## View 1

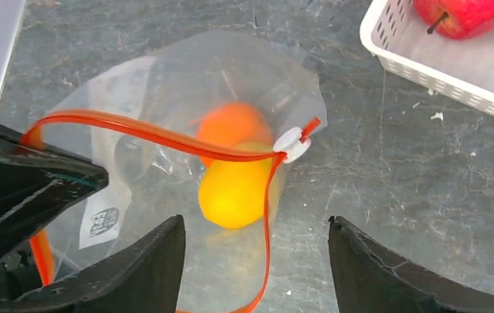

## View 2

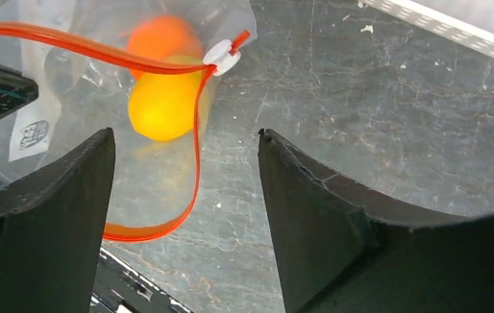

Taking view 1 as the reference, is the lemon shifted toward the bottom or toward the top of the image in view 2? Toward the top.
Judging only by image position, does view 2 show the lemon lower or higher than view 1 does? Higher.
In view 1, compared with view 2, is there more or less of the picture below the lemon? Less.
